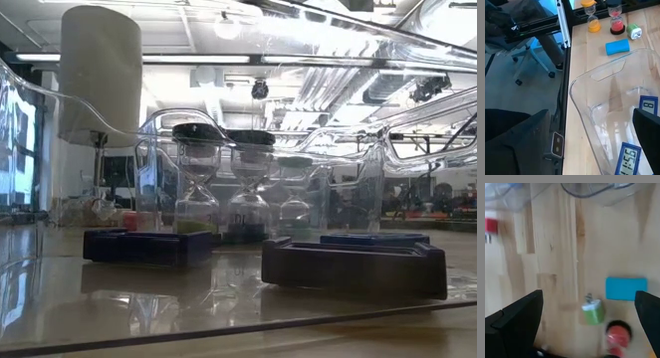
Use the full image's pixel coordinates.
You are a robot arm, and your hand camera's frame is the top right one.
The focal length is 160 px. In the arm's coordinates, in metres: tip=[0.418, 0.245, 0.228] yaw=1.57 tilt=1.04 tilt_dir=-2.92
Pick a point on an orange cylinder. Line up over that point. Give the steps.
Orange cylinder: pixel (588, 10)
Spot straight below the gripper: (629, 168)
Gap right in the picture ≈ -0.032 m
Gap up in the picture ≈ 0.415 m
Picture right, in the arm's axes = (cos(yaw), sin(yaw)) = (cos(1.57), sin(1.57)) = (0.001, 1.000)
Picture up, in the arm's axes = (-sin(yaw), cos(yaw)) = (-1.000, 0.001)
Move = gap right × picture right + gap up × picture up = -0.032 × (0.001, 1.000) + 0.415 × (-1.000, 0.001) = (-0.415, -0.032) m
Goal = tip + move = (0.418, 0.245) + (-0.415, -0.032) = (0.003, 0.213) m
Distance to move = √((-0.415)² + (-0.032)²) = 0.416 m
Already lined up (within 0.02 m)? 0.416 ≥ 0.02, so no
